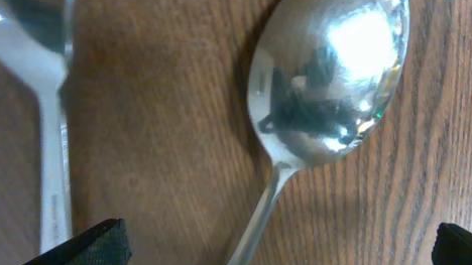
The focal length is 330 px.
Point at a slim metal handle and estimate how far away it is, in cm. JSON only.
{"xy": [55, 230], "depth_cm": 14.0}
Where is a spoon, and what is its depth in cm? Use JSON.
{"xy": [332, 47], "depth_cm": 9.0}
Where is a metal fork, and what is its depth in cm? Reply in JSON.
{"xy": [22, 2], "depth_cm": 10.1}
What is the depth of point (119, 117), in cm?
11.5
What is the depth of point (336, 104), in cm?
9.4
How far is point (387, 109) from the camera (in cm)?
10.7
